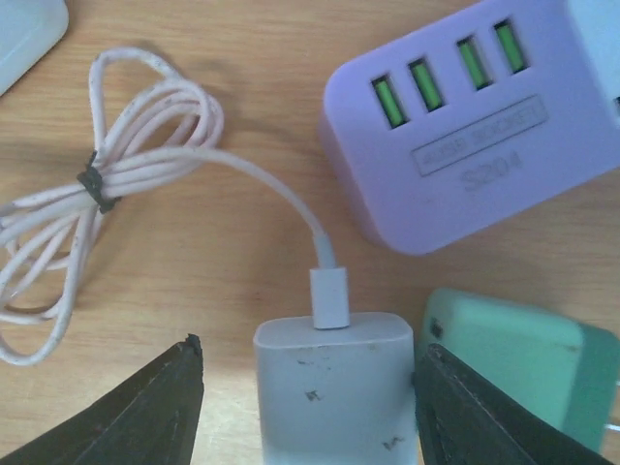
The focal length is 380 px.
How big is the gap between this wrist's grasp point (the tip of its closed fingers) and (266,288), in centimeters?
3.1

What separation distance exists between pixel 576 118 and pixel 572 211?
0.140 ft

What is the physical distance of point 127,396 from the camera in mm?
64

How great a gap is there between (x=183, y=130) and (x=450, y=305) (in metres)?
0.093

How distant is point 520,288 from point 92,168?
5.07 inches

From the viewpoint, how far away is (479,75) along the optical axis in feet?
0.287

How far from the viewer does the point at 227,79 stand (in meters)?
0.116

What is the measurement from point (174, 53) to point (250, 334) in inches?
3.53

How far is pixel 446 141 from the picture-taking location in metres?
0.087

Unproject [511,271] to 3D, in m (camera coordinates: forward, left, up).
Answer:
(0.120, -0.065, -0.013)

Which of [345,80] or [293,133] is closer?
[345,80]

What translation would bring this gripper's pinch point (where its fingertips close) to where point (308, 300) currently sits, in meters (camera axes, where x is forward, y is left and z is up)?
(0.024, 0.000, 0.012)

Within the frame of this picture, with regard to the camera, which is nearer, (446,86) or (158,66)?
(446,86)

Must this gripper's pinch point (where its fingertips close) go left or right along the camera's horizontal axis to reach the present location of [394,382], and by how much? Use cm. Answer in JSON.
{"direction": "right", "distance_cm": 2.0}

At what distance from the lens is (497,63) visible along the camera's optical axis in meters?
0.087

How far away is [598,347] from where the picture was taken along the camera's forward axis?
94mm

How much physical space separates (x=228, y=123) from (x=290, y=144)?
0.066 ft

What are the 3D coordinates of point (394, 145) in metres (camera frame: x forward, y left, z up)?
(0.087, -0.020, 0.019)

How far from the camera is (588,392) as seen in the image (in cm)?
9.4

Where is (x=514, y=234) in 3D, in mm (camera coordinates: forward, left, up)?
(119, -65, -2)

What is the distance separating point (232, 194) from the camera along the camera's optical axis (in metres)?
0.118

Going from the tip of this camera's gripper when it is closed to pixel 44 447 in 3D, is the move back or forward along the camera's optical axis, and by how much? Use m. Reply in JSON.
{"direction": "back", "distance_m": 0.044}

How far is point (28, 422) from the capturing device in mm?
120

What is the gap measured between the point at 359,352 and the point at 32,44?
0.397 ft

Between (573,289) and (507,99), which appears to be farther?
(573,289)
